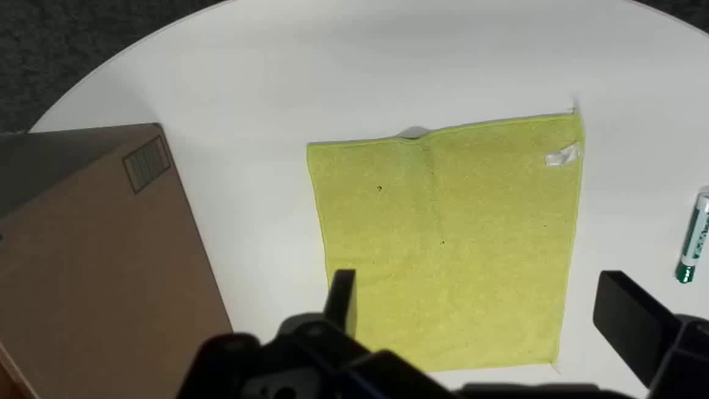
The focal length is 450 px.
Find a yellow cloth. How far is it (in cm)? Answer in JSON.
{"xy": [452, 244], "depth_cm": 55.8}
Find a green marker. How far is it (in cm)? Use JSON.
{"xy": [698, 237], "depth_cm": 53.9}
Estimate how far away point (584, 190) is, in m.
0.520
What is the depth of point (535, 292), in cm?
58.9
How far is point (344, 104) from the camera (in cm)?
48.1
